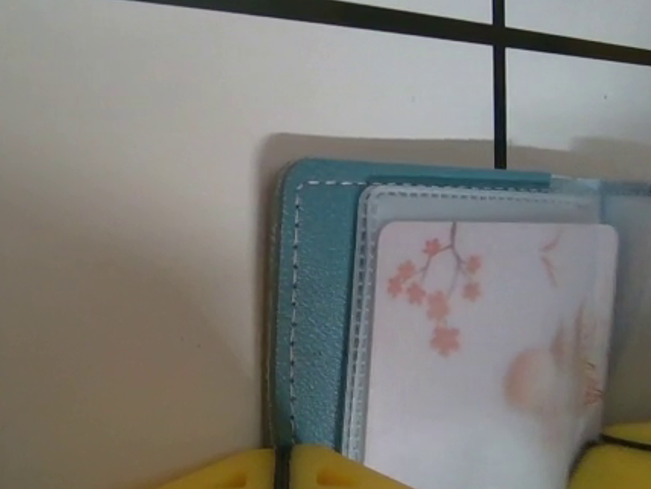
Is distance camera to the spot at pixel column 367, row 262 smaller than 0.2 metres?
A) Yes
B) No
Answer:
A
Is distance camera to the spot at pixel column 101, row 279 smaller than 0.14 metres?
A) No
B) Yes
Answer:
B
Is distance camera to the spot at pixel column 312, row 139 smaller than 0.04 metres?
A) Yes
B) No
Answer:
B
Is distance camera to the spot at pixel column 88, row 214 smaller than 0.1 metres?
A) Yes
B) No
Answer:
A
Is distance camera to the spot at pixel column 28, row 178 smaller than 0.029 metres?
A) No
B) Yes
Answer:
A
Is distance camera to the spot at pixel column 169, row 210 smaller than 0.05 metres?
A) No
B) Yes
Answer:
A
